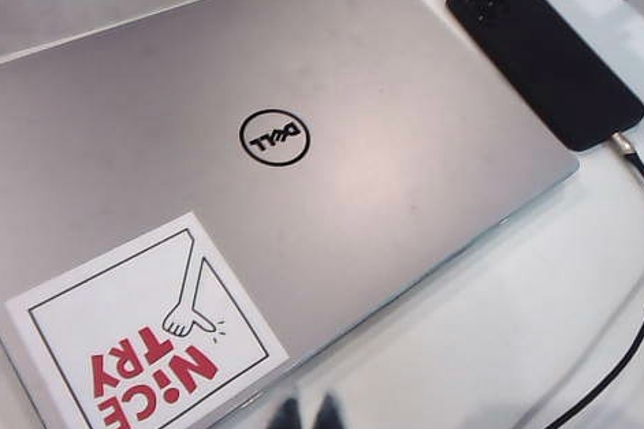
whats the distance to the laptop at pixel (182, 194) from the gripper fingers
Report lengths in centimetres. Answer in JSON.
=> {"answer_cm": 24.5}
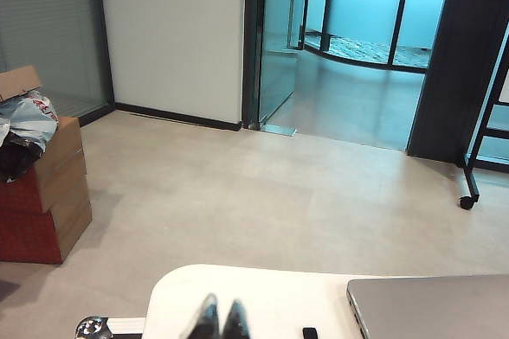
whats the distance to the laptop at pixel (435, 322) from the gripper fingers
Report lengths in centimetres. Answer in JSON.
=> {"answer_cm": 35.0}
